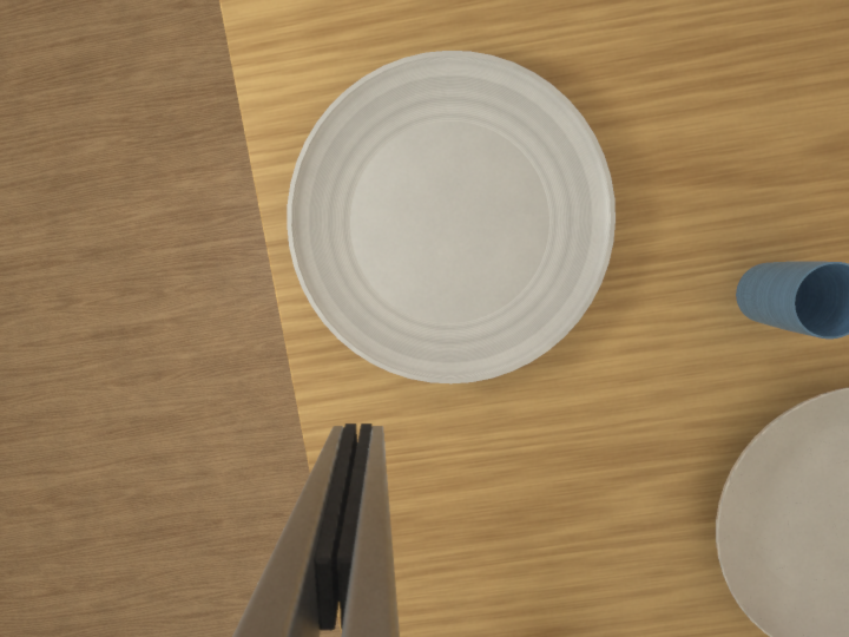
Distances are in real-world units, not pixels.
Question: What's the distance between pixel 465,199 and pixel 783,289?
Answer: Approx. 9.7 inches

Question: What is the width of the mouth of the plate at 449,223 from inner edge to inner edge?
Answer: Approx. 10.1 inches

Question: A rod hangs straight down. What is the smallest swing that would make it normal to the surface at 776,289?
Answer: Approx. 89 deg

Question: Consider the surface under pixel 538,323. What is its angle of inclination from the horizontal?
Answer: Approx. 22 deg

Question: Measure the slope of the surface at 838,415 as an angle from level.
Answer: Approx. 21 deg

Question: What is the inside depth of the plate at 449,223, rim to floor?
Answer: Approx. 0.8 inches

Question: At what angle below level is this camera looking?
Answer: Approx. 83 deg

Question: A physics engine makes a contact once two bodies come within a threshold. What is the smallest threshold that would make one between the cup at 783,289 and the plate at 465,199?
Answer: Approx. 4.5 inches

